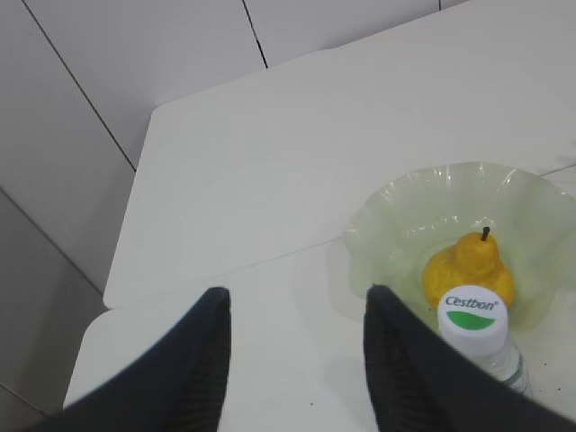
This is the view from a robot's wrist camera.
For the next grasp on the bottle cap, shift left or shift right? In this image, the bottle cap sits on the gripper's right.
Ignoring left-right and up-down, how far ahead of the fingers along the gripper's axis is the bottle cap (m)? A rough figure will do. Along the tool axis, the bottle cap sits beyond the tool tip by 0.08 metres.
